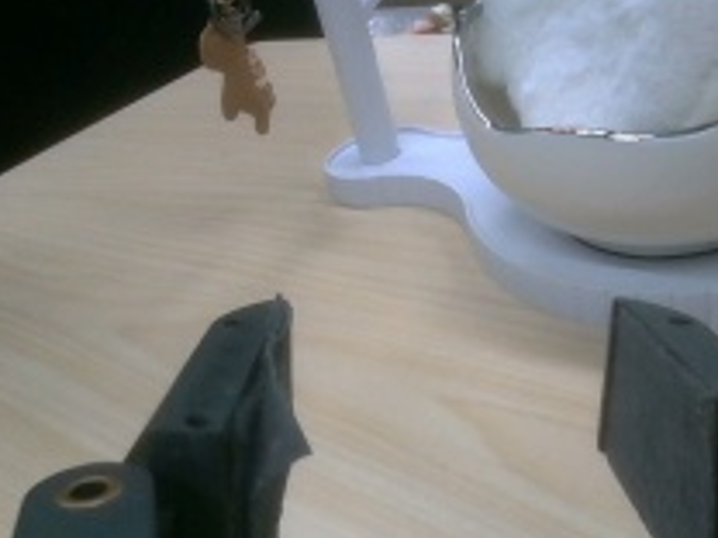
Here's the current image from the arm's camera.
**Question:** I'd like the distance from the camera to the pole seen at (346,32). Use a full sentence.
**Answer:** The camera sees the pole seen at (346,32) at a depth of 13.3 inches.

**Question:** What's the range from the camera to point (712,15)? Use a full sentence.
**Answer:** From where the picture was taken, point (712,15) is about 6.8 inches away.

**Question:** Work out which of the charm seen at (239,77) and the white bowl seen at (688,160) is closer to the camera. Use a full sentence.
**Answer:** Out of the charm seen at (239,77) and the white bowl seen at (688,160), closest to the camera is the white bowl.

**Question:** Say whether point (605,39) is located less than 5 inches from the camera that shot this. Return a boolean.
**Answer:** false

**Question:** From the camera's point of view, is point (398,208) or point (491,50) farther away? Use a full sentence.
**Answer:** Of point (491,50) and point (398,208), the one farther from the camera is point (398,208).

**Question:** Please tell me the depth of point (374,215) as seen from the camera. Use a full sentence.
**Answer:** From the viewpoint of this photo, point (374,215) is 13.9 inches away.

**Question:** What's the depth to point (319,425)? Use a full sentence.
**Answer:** The depth of point (319,425) is 9.5 inches.

